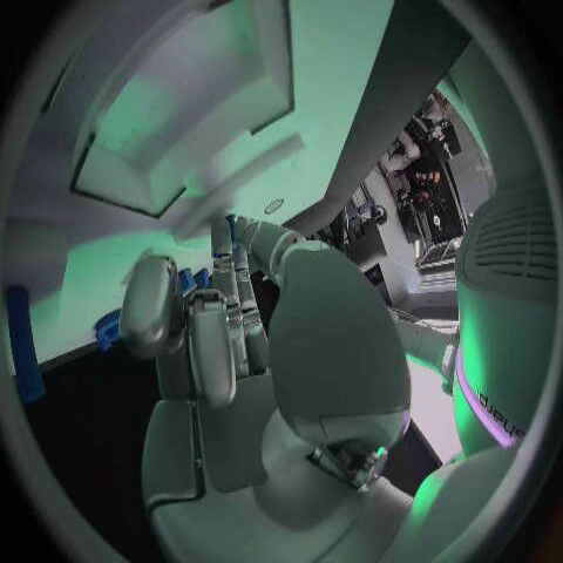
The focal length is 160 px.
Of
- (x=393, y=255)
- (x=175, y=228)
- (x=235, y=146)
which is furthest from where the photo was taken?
(x=393, y=255)

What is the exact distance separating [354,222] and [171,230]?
1.66 m

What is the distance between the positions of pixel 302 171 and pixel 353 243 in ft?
4.93

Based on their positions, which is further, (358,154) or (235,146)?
(358,154)

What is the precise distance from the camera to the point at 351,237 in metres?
1.44

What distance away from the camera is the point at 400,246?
2641mm

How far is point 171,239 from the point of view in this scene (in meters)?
0.10

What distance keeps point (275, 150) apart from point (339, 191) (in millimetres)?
223

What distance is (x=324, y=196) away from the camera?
0.24 metres

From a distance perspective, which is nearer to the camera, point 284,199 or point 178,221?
point 178,221

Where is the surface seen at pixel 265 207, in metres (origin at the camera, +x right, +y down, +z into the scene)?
(-0.012, -0.059, 0.151)

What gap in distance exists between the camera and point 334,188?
233mm

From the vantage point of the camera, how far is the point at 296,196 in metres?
0.18

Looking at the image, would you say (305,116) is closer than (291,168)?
Yes

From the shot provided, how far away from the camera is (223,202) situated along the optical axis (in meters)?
0.10

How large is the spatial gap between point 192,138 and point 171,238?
85 millimetres

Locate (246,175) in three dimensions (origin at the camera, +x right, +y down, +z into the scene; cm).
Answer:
(-2.0, -5.5, 9.3)

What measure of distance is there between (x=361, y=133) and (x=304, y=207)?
0.13 meters

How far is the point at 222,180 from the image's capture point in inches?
3.38

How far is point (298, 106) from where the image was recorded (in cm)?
6.4

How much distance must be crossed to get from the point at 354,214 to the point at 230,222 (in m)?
1.59

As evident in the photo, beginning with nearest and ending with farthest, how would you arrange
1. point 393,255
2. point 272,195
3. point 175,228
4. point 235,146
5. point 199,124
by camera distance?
point 199,124 < point 235,146 < point 175,228 < point 272,195 < point 393,255

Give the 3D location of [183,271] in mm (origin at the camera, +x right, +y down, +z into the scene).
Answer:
(-103, -8, 154)
